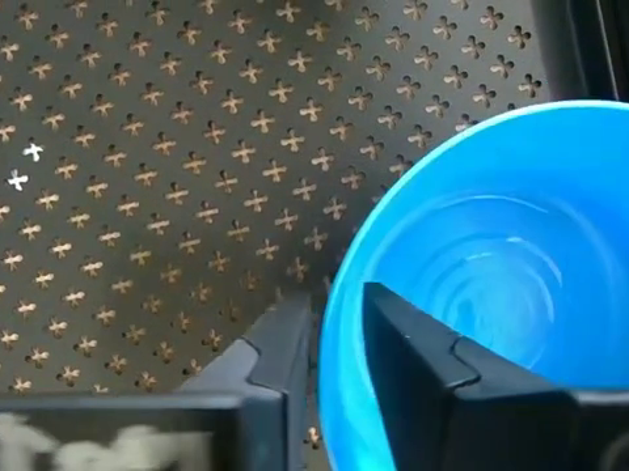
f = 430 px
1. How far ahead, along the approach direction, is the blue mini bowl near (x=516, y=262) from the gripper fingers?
About 2.6 cm.
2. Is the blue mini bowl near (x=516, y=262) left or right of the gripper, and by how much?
Right by 5.6 cm.
